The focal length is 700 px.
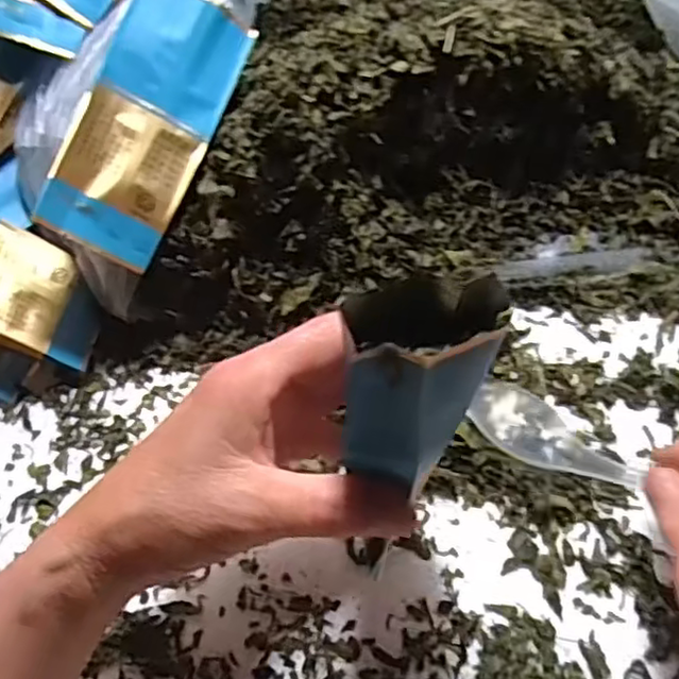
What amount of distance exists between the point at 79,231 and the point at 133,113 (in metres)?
0.06

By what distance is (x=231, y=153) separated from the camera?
330mm

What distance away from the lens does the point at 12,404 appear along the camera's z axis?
1.155ft

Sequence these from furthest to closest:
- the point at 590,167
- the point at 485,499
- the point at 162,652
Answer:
the point at 590,167
the point at 485,499
the point at 162,652

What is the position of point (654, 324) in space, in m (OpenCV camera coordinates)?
(0.164, -0.007, 0.381)

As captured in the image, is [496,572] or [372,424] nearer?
[372,424]

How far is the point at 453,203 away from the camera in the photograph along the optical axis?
374 mm

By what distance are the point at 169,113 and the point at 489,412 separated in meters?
0.21

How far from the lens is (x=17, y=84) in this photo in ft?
1.19

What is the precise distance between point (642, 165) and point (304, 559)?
269 mm

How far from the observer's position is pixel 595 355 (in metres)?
0.37

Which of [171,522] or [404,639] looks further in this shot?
[404,639]

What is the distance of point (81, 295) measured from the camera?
35.8cm

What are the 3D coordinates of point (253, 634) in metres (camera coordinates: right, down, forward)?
(-0.039, 0.133, 0.307)

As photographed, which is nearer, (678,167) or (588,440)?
(588,440)

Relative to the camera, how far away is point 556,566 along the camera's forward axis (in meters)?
0.32

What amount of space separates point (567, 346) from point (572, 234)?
0.06 meters

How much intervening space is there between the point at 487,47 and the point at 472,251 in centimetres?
9.7

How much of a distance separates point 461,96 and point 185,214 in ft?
0.47

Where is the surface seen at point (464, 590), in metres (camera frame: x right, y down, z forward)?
(0.056, 0.114, 0.319)

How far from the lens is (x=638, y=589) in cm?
31.8

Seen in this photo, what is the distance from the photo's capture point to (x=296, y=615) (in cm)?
31.1

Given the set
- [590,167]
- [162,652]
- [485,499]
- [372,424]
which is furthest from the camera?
[590,167]
